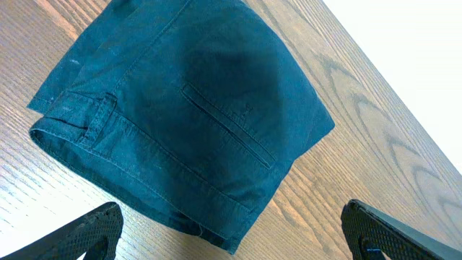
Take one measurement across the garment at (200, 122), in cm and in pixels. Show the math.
Real span ≈ 27.0 cm
Endpoints: (85, 30), (279, 184)
Span in pixels = √((279 − 85)² + (184 − 30)²) = 248 px
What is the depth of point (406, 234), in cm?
6.6
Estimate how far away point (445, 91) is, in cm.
40.7
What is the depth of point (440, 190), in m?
0.492
